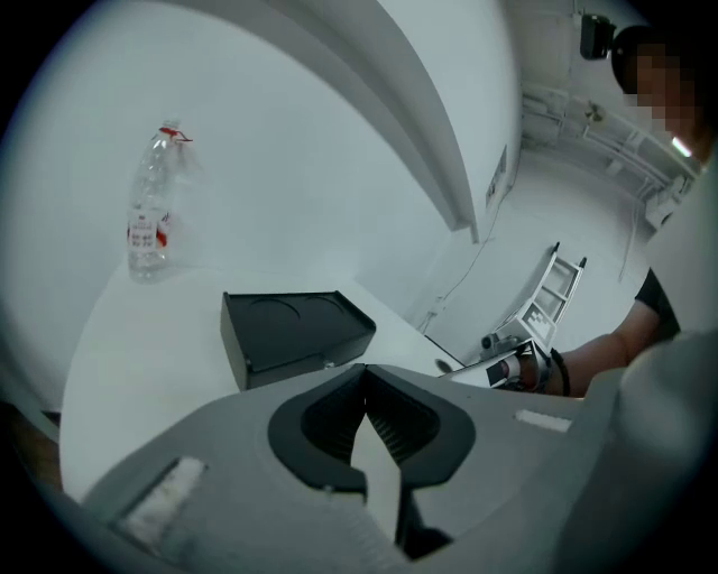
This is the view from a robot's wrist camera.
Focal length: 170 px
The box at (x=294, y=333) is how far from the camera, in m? 0.226 meters
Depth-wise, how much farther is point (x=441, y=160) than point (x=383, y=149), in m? 0.133 meters
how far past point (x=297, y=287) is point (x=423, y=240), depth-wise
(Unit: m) 0.522 meters
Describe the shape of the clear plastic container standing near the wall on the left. It is a tall, roughly cylindrical bottle that narrows to a neck at the top.
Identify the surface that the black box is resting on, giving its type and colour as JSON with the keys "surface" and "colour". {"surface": "table", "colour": "white"}
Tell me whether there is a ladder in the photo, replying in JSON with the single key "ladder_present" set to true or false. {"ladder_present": true}
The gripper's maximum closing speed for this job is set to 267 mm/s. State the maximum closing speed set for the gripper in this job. The gripper's maximum closing speed is set to 267 mm/s.
